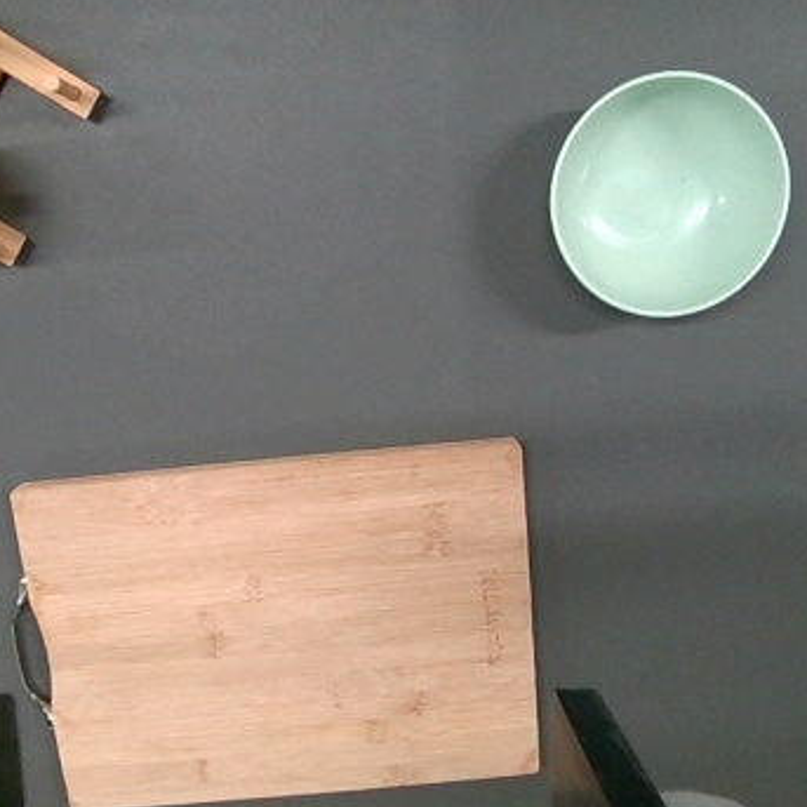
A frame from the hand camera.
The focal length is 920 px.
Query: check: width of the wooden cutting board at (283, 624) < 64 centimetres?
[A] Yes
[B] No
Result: A
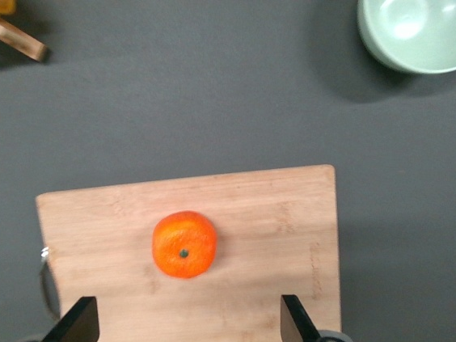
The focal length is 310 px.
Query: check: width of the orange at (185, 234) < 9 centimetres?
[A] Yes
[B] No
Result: A
